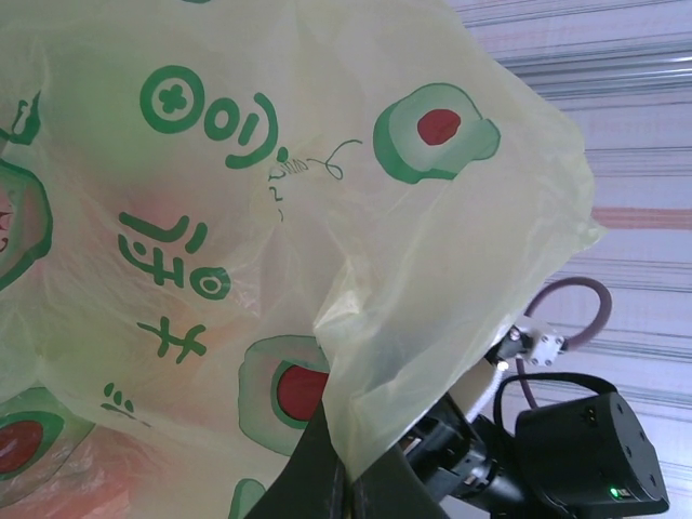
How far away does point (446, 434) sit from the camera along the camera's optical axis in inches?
8.31

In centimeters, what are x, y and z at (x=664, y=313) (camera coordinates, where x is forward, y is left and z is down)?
(69.3, -53.7, 9.4)

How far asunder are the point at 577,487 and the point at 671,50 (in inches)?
28.69

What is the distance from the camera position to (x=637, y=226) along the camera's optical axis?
710 millimetres

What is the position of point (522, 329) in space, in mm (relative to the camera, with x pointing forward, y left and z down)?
(225, -97, 39)

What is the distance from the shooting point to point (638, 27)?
0.62 m

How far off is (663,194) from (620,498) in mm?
652

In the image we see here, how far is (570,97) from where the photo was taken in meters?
0.74

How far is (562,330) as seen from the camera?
2.463ft

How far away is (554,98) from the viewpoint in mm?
754

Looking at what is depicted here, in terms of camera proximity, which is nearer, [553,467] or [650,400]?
[553,467]

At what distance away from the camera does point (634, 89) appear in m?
0.71

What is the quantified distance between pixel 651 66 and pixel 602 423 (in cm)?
70.1

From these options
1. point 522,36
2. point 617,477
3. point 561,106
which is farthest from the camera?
point 561,106

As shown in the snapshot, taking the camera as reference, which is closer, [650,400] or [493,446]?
[493,446]

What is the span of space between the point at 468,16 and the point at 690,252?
521 millimetres

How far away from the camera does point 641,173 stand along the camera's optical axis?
2.322 ft

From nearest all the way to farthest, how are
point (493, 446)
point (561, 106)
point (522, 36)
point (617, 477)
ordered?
1. point (617, 477)
2. point (493, 446)
3. point (522, 36)
4. point (561, 106)

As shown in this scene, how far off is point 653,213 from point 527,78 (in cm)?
32.1

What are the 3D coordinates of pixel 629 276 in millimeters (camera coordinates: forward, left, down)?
(713, -493, 33)

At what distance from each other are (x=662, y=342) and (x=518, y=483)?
1.984 ft

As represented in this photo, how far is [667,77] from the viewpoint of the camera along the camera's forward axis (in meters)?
0.69

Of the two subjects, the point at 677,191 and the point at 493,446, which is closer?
the point at 493,446
